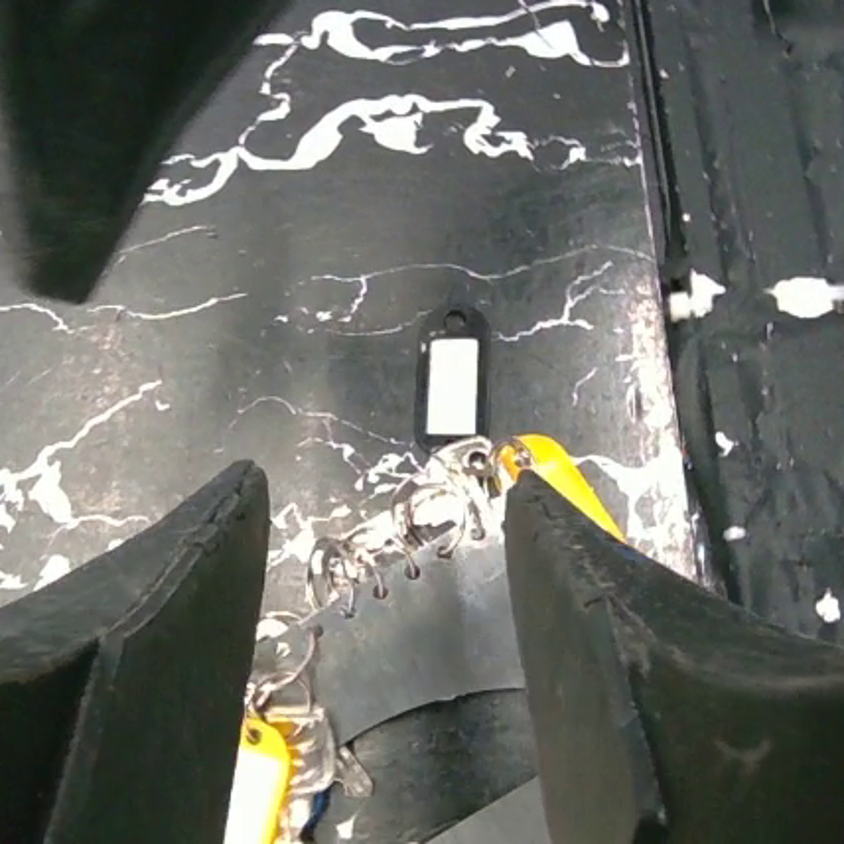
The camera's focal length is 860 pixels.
Suppose you drive the end effector forward by 6 cm. Would you still come up short of the white label located at (456, 351)? Yes or no?
=> yes
How far to the left or right of where the gripper is pointing is the white label located at (456, 351)? Roughly is fine. Answer in a sentence.
=> The off-center distance of the white label located at (456, 351) from the gripper centerline is 2 cm right.
